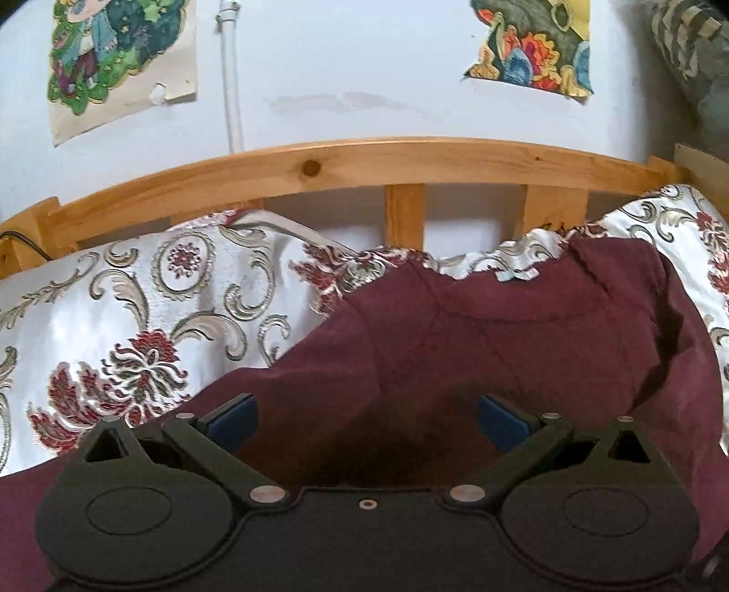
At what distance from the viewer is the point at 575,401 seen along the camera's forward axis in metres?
0.236

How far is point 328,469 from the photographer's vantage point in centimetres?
20.9

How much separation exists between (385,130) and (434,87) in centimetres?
9.3

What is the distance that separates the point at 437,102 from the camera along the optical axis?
0.380 m

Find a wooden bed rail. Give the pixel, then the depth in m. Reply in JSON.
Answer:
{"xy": [364, 160], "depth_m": 0.351}

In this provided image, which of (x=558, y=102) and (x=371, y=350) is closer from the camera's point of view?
(x=371, y=350)

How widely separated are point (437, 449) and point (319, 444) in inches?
3.27

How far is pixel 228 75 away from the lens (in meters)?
0.321

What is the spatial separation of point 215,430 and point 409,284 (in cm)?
26.5

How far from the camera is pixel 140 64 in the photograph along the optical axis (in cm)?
27.4

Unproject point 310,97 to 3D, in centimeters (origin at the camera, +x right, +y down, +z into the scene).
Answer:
(-7.2, -27.1, 35.8)

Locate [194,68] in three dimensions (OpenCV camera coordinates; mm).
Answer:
(-219, -310, 303)

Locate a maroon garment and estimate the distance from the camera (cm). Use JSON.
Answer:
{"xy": [501, 328], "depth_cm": 29.6}

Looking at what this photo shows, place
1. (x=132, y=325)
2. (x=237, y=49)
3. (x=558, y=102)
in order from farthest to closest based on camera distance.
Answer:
1. (x=558, y=102)
2. (x=237, y=49)
3. (x=132, y=325)

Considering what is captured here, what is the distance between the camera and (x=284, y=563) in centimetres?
4.1

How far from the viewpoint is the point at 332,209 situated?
1.325 feet

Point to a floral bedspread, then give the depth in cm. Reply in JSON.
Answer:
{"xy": [136, 296], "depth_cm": 25.2}

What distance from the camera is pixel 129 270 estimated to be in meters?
0.261

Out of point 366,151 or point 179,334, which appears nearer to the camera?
point 179,334

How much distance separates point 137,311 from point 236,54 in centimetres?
32.8
